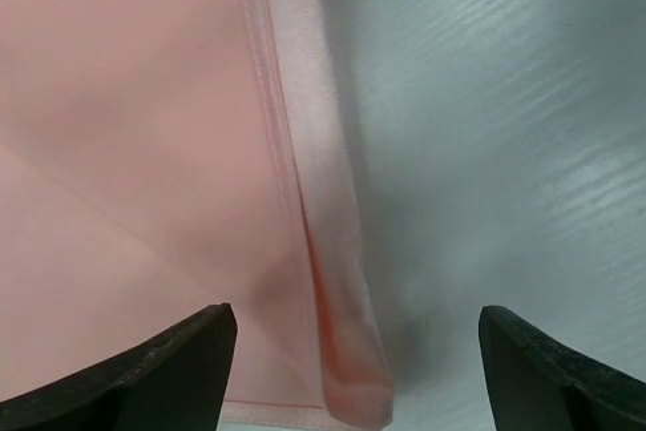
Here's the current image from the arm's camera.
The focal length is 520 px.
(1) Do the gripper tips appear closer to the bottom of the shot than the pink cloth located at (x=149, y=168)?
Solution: yes
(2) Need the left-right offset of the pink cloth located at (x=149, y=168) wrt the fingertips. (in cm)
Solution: left by 7.0 cm
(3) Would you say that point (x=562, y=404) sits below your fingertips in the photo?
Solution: yes
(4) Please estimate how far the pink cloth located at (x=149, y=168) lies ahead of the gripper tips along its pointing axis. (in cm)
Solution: 5.2 cm
